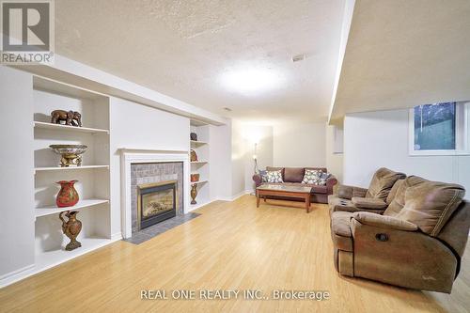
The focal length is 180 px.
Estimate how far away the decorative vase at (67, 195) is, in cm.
221.5
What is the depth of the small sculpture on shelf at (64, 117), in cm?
224.2
